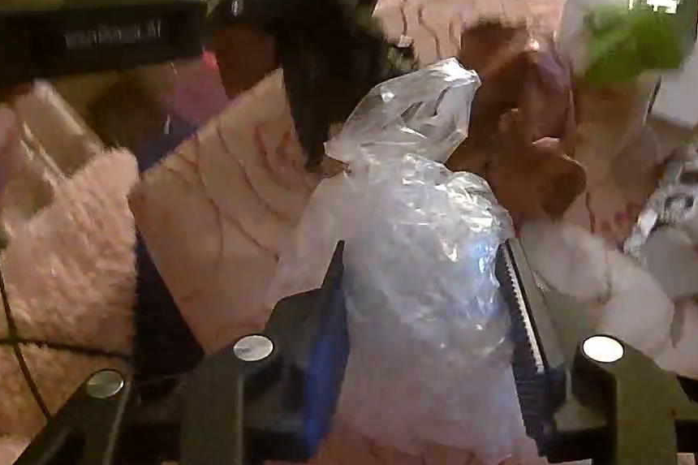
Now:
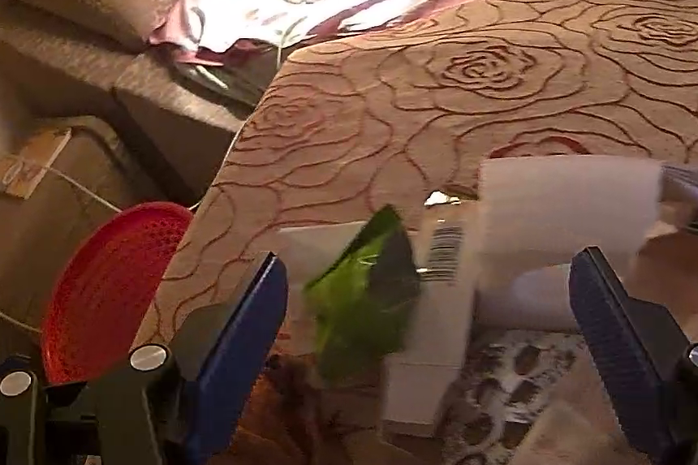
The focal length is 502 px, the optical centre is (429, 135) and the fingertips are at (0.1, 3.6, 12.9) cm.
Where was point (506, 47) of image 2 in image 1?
out of view
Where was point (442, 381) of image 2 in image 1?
[694, 115]
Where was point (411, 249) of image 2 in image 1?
out of view
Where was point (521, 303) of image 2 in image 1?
out of view
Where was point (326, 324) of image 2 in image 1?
[614, 32]
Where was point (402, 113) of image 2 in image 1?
out of view
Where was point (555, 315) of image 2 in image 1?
out of view
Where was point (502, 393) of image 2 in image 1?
out of view
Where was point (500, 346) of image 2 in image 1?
out of view
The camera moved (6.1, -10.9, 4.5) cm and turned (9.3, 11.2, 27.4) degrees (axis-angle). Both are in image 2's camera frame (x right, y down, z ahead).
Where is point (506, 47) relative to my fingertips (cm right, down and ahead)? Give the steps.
Match in image 1: out of view, so can't triangulate
Depth by eye ≈ 34.1 cm
Right of the camera ≈ 5.4 cm
Down from the camera ≈ -6.1 cm
Offset = (right, down, depth) − fingertips = (5.4, -6.1, 34.1) − (0.1, 3.6, 12.9) = (5.3, -9.7, 21.2) cm
Is that point where the fingertips would close? no
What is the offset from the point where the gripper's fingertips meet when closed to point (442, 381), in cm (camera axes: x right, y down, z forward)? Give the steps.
Match in image 1: (694, 115)
Lens distortion: too large to triangulate
Depth by eye ≈ 15.8 cm
Right of the camera ≈ 0.5 cm
Down from the camera ≈ 8.5 cm
Offset = (right, down, depth) − fingertips = (0.5, 8.5, 15.8) − (0.1, 3.6, 12.9) = (0.4, 4.9, 2.9) cm
Is that point where the fingertips would close? no
